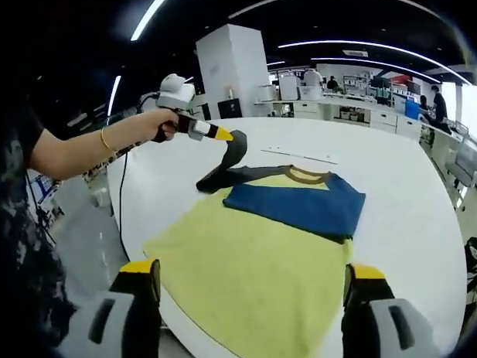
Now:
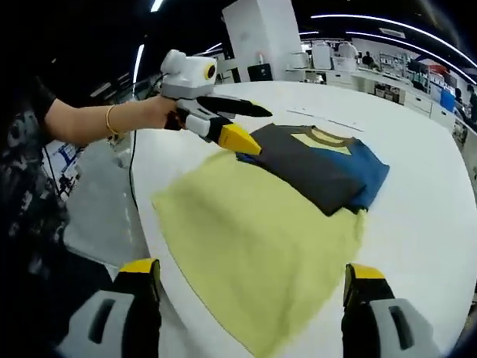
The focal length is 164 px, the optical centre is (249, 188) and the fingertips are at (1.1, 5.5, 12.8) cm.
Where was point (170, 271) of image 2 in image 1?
[173, 311]
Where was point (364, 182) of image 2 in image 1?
[344, 214]
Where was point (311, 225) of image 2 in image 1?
[305, 256]
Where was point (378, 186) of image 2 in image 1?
[357, 215]
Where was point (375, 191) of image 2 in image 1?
[355, 220]
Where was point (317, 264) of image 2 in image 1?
[317, 290]
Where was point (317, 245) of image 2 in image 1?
[314, 274]
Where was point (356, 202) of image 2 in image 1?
[340, 233]
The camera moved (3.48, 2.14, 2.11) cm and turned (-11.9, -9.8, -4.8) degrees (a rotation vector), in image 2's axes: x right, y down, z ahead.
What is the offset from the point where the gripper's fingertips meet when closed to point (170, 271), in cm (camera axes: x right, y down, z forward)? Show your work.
In image 1: (173, 311)
Lens distortion: too large to triangulate
Depth ≈ 20.1 cm
Right of the camera ≈ -11.9 cm
Down from the camera ≈ 12.4 cm
Offset = (right, down, depth) - fingertips = (-11.9, 12.4, 20.1) - (1.1, 5.5, 12.8) = (-13.0, 6.9, 7.3) cm
Between the fingers? no
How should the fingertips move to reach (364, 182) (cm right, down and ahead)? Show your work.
In image 1: (344, 214)
Lens distortion: too large to triangulate
Depth ≈ 23.0 cm
Right of the camera ≈ 19.6 cm
Down from the camera ≈ -0.9 cm
Offset = (right, down, depth) - fingertips = (19.6, -0.9, 23.0) - (1.1, 5.5, 12.8) = (18.5, -6.4, 10.2) cm
Between the fingers? no
